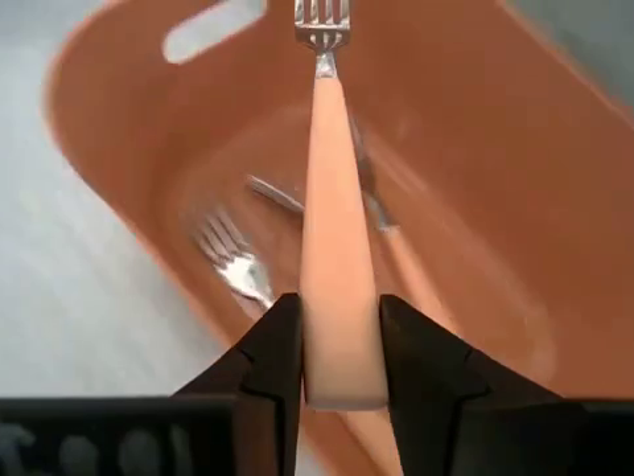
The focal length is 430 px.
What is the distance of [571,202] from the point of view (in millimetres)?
227

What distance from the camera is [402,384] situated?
0.085 metres

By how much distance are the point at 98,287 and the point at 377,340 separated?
0.591 feet

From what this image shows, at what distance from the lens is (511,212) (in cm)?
25.4

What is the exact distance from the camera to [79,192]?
0.810 feet

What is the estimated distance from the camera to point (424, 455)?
0.075 meters

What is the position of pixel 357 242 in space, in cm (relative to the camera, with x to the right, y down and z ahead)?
(1.0, 0.1, 11.1)

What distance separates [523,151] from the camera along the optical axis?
231 millimetres

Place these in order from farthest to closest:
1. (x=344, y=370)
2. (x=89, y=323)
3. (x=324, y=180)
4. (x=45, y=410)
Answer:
(x=89, y=323), (x=324, y=180), (x=344, y=370), (x=45, y=410)

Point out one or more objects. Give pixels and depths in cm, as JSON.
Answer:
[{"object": "orange-handled fork", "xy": [337, 238], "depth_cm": 11.1}]

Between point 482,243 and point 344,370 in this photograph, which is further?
point 482,243

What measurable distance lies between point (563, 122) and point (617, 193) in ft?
0.138

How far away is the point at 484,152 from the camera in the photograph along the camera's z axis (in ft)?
0.812

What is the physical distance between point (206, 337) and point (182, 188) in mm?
86

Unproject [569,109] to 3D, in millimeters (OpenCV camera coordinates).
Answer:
(117, -60, 202)

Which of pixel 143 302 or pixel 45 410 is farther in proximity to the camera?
pixel 143 302

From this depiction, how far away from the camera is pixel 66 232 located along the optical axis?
0.770ft

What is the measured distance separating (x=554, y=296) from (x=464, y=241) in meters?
0.058
